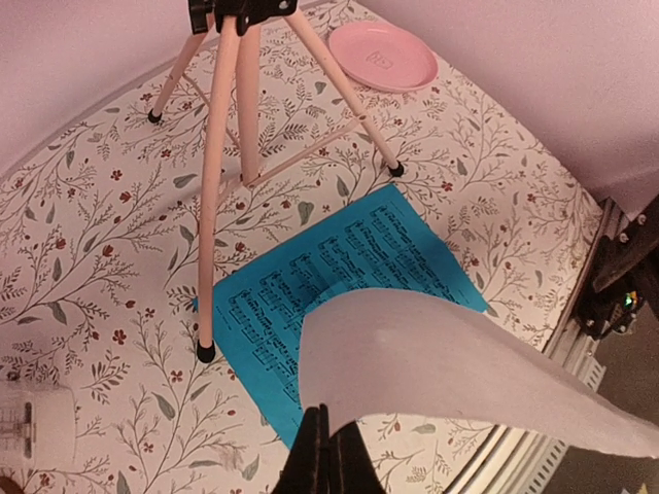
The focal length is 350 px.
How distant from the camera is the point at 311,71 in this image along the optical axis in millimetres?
527

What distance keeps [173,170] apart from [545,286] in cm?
54.0

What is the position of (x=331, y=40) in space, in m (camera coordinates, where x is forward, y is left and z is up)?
(0.539, -0.007, 0.349)

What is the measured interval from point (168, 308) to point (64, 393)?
167 mm

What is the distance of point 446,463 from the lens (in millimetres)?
330

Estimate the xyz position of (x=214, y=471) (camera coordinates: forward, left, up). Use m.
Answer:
(0.294, 0.115, -0.234)

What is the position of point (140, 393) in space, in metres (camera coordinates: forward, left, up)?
(0.312, 0.197, -0.159)

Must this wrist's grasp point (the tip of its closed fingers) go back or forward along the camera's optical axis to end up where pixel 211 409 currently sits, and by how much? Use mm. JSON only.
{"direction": "forward", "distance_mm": 227}

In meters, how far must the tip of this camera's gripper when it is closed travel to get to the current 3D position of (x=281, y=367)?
0.273

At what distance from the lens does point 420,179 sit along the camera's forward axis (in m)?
0.474

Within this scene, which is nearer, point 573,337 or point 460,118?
point 573,337

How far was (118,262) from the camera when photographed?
1.188 feet

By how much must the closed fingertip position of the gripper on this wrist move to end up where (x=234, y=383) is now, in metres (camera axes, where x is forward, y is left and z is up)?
(0.242, 0.096, -0.094)

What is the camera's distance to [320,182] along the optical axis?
445 mm

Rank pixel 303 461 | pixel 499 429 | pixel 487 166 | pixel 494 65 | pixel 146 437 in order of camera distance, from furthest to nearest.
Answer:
1. pixel 494 65
2. pixel 487 166
3. pixel 499 429
4. pixel 146 437
5. pixel 303 461

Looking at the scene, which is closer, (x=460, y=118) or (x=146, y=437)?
(x=146, y=437)

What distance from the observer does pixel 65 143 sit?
40.9 centimetres

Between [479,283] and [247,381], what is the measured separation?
0.306 m

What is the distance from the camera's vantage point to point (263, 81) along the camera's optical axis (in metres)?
0.503

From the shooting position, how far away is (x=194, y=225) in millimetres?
395

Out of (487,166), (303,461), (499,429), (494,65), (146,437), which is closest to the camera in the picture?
(303,461)

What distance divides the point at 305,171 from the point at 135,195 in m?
0.223

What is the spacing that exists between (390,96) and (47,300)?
575 millimetres

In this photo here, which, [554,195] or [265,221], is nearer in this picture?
[265,221]

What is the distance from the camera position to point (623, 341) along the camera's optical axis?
426 millimetres

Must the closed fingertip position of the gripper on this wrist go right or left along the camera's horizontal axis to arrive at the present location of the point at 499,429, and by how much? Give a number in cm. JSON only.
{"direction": "right", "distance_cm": 21.1}

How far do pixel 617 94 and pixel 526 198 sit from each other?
26.9 centimetres
